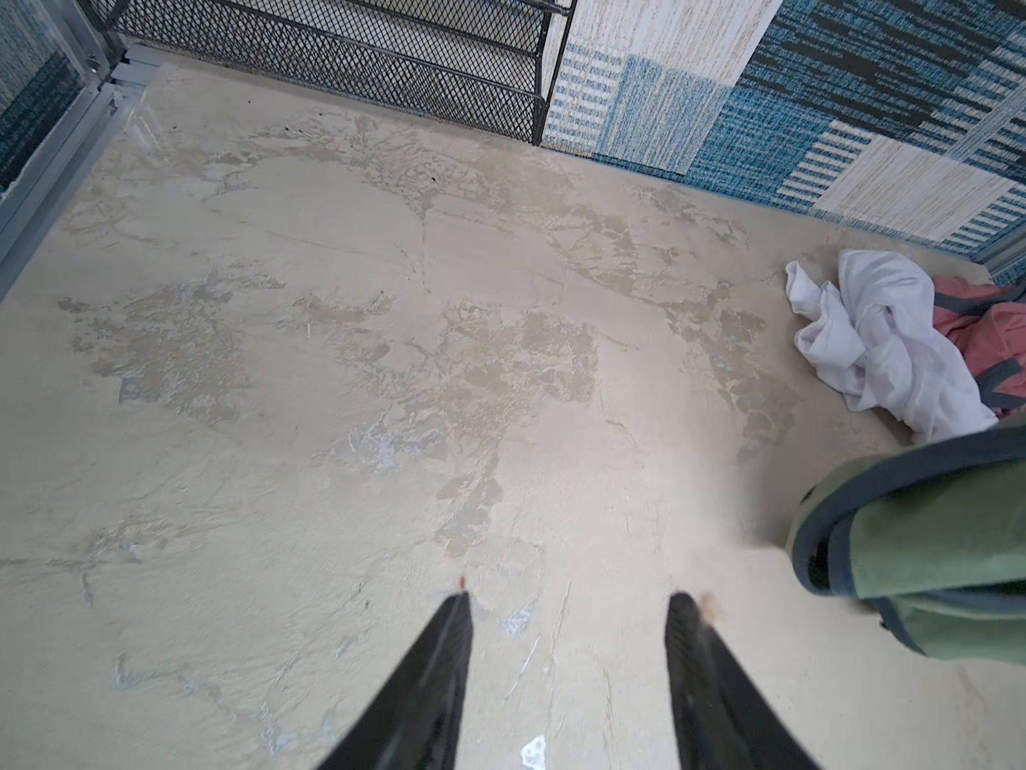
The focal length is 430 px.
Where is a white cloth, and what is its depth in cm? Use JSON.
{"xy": [871, 343], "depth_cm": 46.8}
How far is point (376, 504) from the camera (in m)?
0.305
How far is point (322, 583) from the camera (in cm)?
27.7
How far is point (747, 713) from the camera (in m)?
0.062
